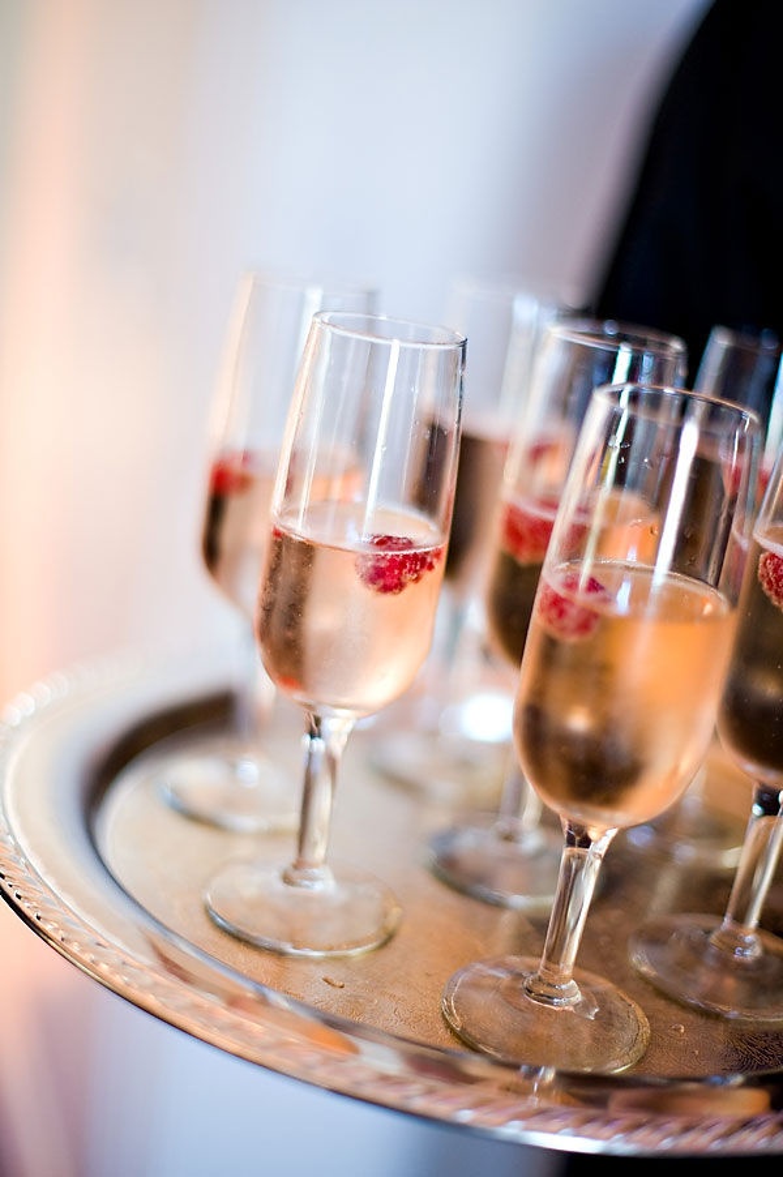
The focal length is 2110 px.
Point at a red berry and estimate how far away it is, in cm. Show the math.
Pixel: (396, 563)
Edge pixels: (356, 569), (443, 555)
Size in pixels = √((443 - 356)² + (569 - 555)²) = 88 px
Real size ≈ 2.5 cm
Depth = focal length · real size / size in pixels = 2110 · 2.5 / 88 = 59.9 cm
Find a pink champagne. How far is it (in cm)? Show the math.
Pixel: (619, 690)
Edge pixels: (587, 826), (650, 570)
Size in pixels = √((650 - 587)² + (826 - 570)²) = 264 px
Real size ≈ 7.1 cm
Depth = focal length · real size / size in pixels = 2110 · 7.1 / 264 = 56.7 cm
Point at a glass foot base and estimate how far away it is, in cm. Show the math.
Pixel: (542, 1024)
Edge pixels: (443, 996), (649, 1040)
Size in pixels = √((649 - 443)² + (1040 - 996)²) = 211 px
Real size ≈ 6.0 cm
Depth = focal length · real size / size in pixels = 2110 · 6.0 / 211 = 60.0 cm
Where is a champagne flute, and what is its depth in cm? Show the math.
Pixel: (615, 688)
Edge pixels: (537, 1064), (683, 390)
Size in pixels = √((683 - 537)² + (1064 - 390)²) = 690 px
Real size ≈ 18.5 cm
Depth = focal length · real size / size in pixels = 2110 · 18.5 / 690 = 56.6 cm
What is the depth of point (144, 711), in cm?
78.0
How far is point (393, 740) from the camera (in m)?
0.814
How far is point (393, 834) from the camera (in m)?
0.724
